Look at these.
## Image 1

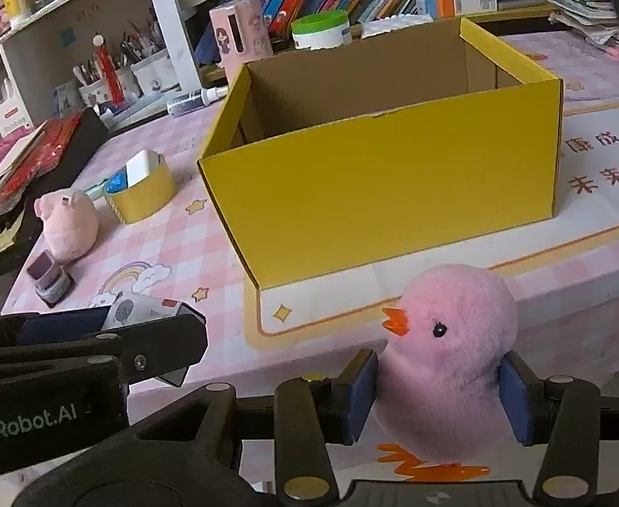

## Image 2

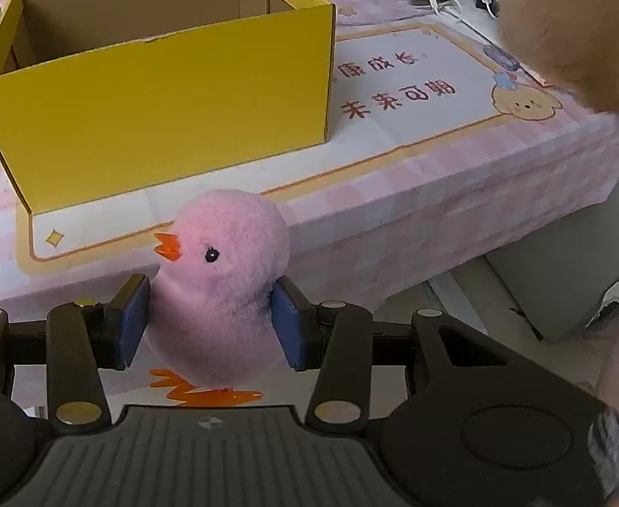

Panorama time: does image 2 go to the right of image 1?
yes
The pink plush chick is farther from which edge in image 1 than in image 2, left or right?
left
